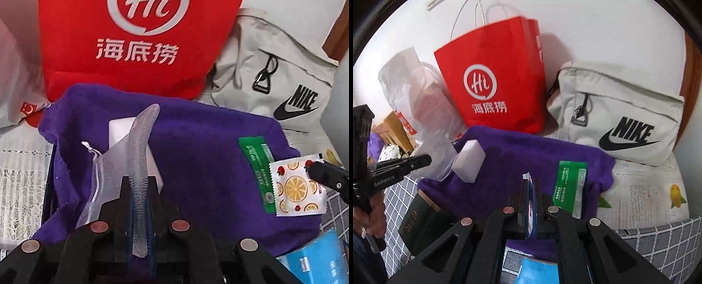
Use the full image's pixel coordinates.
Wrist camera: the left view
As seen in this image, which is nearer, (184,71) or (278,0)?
(184,71)

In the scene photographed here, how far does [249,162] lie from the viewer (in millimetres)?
317

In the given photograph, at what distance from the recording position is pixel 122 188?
10.7 centimetres

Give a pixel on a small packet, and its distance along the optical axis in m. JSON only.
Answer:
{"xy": [297, 188], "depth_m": 0.209}

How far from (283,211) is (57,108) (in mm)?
282

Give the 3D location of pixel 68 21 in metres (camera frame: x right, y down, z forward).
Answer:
(-0.105, -0.124, 0.184)

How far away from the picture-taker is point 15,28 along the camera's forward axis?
0.233m

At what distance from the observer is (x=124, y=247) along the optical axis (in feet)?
0.239

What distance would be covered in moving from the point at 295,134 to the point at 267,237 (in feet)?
0.880

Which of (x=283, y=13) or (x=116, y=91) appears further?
(x=283, y=13)

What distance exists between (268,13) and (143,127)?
290mm

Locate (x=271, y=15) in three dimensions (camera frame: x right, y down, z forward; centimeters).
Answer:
(16.2, -19.3, 28.4)

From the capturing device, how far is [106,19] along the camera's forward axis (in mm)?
195

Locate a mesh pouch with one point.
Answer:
(112, 165)

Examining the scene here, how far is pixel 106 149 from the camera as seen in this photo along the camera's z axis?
9.75 inches

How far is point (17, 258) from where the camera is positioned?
0.174ft

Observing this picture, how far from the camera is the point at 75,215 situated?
177 millimetres

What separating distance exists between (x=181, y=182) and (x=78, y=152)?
123 mm

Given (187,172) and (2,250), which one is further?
(187,172)
